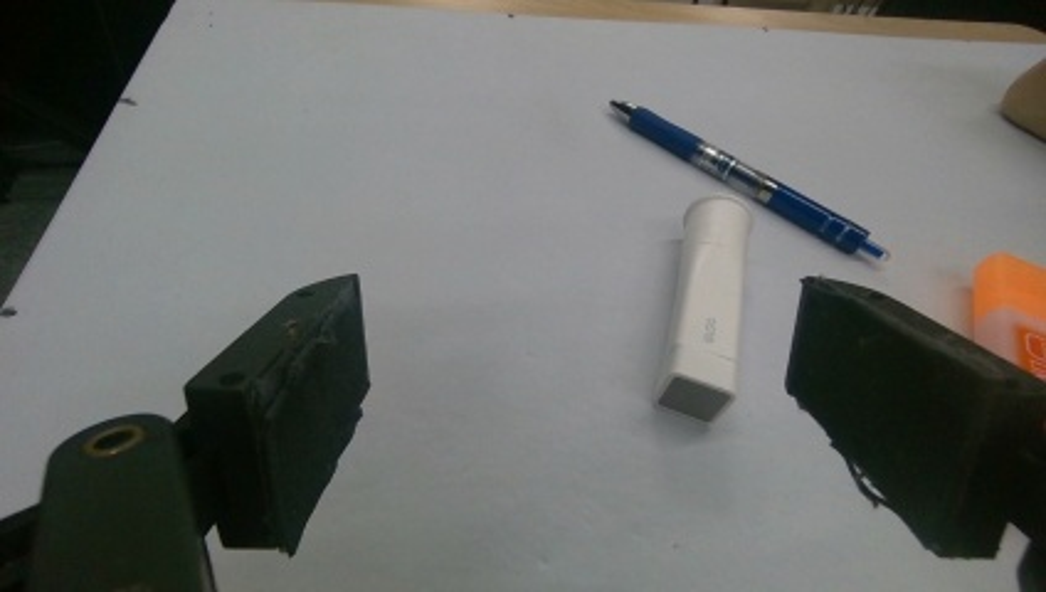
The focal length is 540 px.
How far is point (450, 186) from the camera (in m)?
0.229
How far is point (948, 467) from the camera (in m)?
0.067
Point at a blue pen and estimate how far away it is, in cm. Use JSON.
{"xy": [753, 186], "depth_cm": 24.8}
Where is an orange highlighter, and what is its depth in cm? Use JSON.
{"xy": [1012, 307], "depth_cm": 19.7}
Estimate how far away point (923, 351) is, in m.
0.071
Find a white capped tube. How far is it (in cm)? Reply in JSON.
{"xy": [709, 302], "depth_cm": 17.4}
